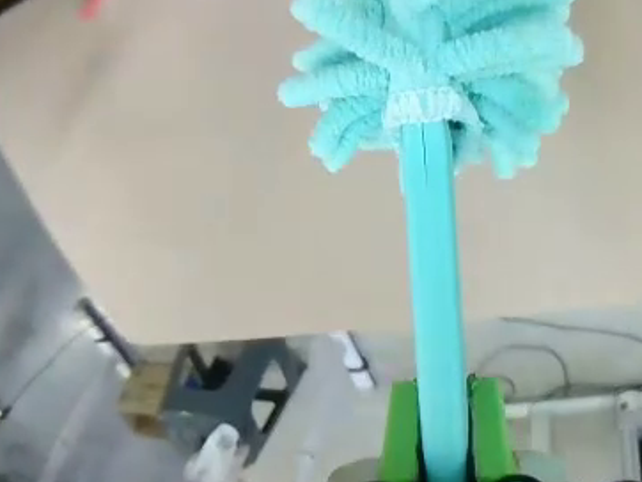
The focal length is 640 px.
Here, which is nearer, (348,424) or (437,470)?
(437,470)

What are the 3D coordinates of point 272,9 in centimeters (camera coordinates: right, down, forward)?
(-3.7, -16.2, 43.5)

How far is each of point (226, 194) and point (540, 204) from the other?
26.1cm

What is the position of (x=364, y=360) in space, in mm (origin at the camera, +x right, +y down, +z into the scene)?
(134, 381, 2026)

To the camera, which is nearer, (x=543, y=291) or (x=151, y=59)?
(x=151, y=59)

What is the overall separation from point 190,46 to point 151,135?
95 mm

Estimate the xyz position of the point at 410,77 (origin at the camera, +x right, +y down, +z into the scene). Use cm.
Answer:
(1.6, -3.0, 11.6)

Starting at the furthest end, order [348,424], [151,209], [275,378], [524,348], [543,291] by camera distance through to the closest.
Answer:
1. [348,424]
2. [275,378]
3. [524,348]
4. [151,209]
5. [543,291]

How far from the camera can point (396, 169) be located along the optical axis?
19.37 inches

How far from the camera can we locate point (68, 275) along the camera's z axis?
2193 mm

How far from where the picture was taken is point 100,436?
9.757ft

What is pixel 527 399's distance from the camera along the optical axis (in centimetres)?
195.0

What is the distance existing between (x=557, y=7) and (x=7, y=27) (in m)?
0.519

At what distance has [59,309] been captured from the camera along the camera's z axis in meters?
2.342

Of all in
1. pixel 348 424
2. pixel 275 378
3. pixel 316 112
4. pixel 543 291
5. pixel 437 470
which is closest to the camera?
pixel 437 470

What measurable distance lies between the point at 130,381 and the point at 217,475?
2.609 ft

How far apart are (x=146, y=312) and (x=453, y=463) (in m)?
0.610

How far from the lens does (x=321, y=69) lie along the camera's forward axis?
12.9cm

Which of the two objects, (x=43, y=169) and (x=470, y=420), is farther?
(x=43, y=169)

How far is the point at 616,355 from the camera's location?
1712 millimetres

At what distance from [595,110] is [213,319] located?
16.76 inches

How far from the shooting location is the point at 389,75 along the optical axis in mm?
121

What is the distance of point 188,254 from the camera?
61.0 cm
